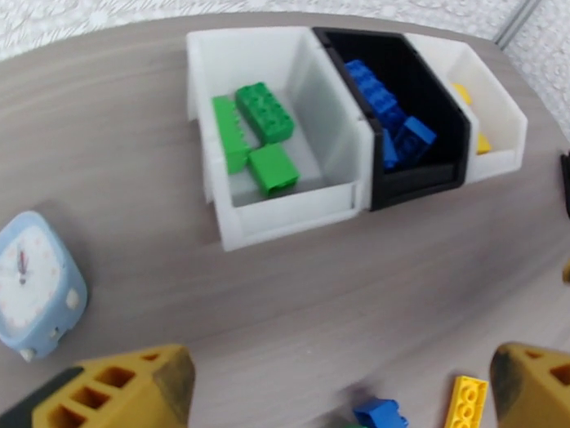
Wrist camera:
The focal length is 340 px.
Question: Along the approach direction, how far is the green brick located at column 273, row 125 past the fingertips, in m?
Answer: 0.236m.

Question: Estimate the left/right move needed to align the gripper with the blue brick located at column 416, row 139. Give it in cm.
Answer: 7.7cm right.

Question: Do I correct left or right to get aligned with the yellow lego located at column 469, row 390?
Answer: Right.

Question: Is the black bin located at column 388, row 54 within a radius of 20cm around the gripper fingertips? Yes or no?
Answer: No.

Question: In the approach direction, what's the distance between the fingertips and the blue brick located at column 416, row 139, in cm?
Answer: 25.4cm.

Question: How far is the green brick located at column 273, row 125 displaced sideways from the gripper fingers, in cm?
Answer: 5.6cm left.

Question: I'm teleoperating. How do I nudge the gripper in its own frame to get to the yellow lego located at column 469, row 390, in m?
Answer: 0.114m right; 0.169m down; 0.083m forward.

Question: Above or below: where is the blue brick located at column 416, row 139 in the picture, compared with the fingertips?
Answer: Above.

